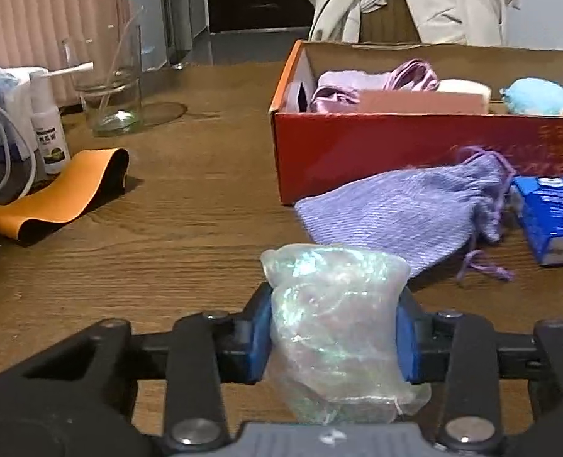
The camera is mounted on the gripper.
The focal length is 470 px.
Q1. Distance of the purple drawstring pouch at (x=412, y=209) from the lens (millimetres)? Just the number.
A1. 257

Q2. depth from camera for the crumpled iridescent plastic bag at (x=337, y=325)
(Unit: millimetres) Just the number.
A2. 128

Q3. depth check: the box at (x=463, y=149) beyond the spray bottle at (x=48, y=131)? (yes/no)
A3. no

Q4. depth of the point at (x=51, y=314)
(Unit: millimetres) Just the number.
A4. 255

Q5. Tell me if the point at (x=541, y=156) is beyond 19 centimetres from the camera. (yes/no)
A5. yes

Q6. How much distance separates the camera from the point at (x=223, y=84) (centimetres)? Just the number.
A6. 59

